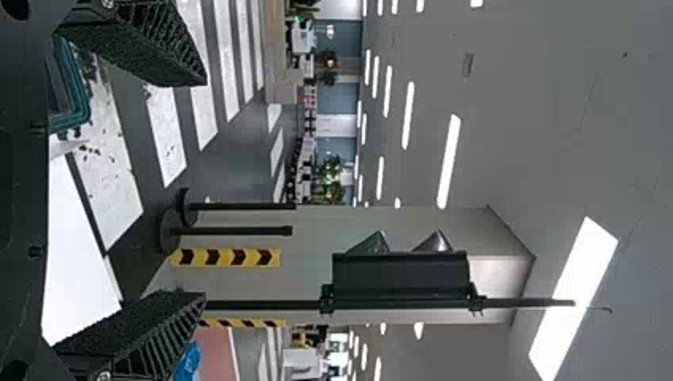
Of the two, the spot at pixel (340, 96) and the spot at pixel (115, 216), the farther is the spot at pixel (340, 96).
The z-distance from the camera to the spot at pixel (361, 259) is 178 cm.
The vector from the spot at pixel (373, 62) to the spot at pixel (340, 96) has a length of 349 cm.
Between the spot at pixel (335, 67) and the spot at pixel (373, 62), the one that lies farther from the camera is the spot at pixel (335, 67).
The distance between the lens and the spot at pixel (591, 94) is 203 cm.
